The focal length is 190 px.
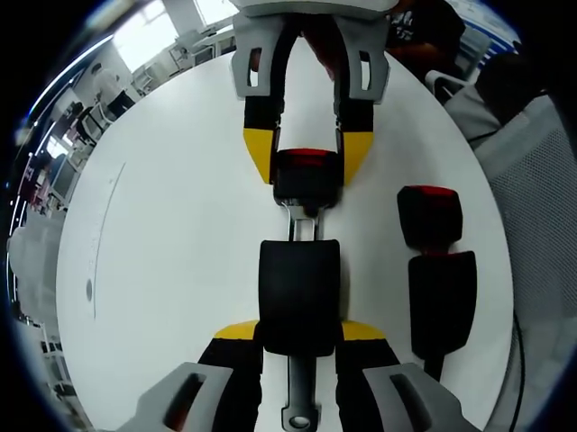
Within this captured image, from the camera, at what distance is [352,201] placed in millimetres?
155

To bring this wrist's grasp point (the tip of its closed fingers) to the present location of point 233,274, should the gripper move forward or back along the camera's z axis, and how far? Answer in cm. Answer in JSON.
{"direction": "forward", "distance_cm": 3.3}

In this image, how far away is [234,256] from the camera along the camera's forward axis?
0.153 m

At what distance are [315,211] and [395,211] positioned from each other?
0.069 meters

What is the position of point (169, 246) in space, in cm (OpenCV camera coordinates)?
(-13.2, 1.7, 16.6)

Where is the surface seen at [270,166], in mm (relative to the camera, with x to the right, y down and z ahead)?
(-20, -45, 132)

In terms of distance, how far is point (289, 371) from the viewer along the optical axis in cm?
10.4

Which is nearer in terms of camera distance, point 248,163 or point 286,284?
point 286,284

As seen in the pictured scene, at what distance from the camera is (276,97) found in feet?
0.328

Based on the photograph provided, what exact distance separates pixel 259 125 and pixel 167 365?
23.7 cm

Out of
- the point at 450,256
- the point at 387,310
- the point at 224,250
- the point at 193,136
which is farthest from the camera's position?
the point at 193,136

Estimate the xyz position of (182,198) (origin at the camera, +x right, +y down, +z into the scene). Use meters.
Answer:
(-0.127, -0.035, 0.182)

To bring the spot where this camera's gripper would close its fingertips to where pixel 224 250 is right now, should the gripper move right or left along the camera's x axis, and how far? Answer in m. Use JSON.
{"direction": "left", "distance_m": 0.067}

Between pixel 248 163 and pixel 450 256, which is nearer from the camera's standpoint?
pixel 450 256

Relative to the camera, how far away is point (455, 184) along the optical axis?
14.6 centimetres

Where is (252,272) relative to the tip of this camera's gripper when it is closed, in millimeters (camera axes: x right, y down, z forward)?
(-39, -25, 31)

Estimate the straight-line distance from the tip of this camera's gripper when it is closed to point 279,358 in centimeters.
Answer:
4.4

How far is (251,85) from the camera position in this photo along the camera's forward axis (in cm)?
9.2

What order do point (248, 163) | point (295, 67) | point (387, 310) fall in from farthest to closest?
point (295, 67) → point (248, 163) → point (387, 310)

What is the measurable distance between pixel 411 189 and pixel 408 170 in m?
0.048

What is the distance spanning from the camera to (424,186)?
0.391 feet

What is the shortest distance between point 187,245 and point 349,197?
155mm

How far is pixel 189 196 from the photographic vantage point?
0.593ft

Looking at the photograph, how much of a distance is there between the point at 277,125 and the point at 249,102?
0.026m

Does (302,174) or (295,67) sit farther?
(295,67)

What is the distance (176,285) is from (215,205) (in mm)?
88

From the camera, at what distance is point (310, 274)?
10.9cm
